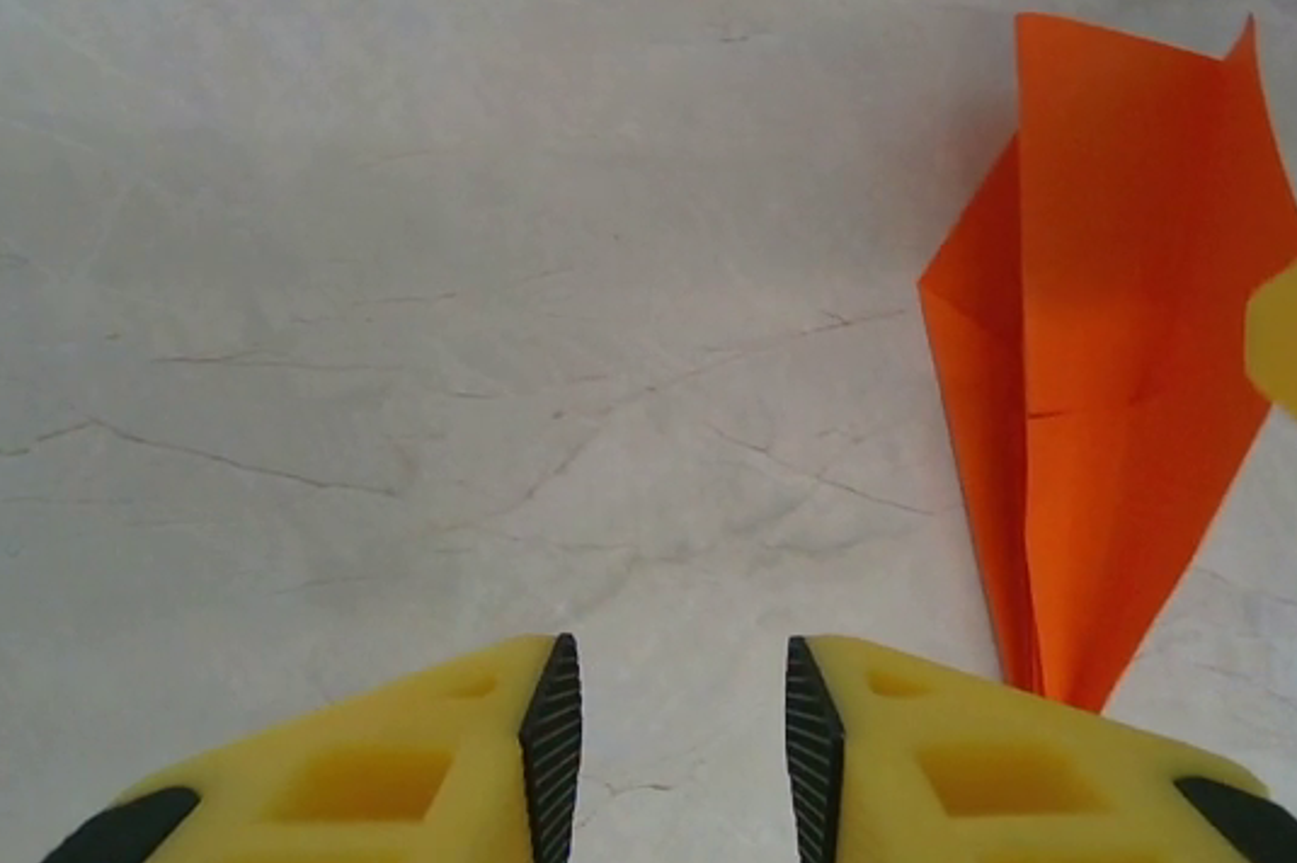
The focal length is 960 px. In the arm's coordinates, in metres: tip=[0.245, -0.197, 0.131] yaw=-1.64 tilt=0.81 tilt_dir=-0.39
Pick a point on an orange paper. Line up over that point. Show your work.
Orange paper: at (1094, 275)
Going straight down, the gripper lands at: (504, 655)
Error right in the picture ~ 0.137 m
Error up in the picture ~ 0.088 m
Picture right, in the arm's axes = (cos(yaw), sin(yaw)) = (cos(-1.64), sin(-1.64)) = (-0.069, -0.998)
Picture up, in the arm's axes = (-sin(yaw), cos(yaw)) = (0.998, -0.069)
Move = error right * picture right + error up * picture up = 0.137 * (-0.069, -0.998) + 0.088 * (0.998, -0.069) = (0.078, -0.143) m
Target = tip + move = (0.245, -0.197) + (0.078, -0.143) = (0.323, -0.340) m
Distance to move = sqrt(0.078**2 + (-0.143)**2) = 0.163 m
Lined up already (within 0.02 m)? 0.163 >= 0.02, so no
